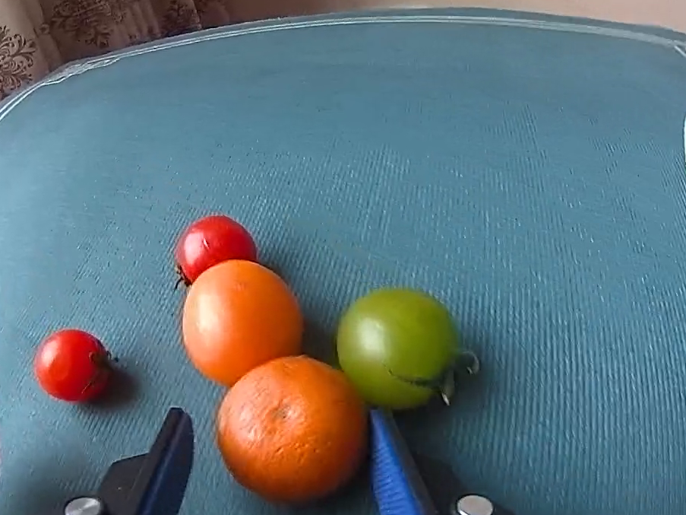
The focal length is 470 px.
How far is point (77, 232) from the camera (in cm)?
22.4
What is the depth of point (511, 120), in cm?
21.7
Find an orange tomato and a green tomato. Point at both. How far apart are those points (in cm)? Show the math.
Orange tomato: pixel (241, 321), depth ~ 13.4 cm
Green tomato: pixel (396, 345), depth ~ 11.8 cm
Difference in the image plane ~ 4.1 cm
Depth difference = 13.4 - 11.8 = 1.6 cm
Straight-line distance = sqrt(difference in the image plane**2 + depth difference**2) = sqrt(4.1**2 + 1.6**2) = 4.4 cm
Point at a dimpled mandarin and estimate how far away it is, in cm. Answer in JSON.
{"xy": [293, 428], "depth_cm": 10.6}
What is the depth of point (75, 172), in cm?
26.6
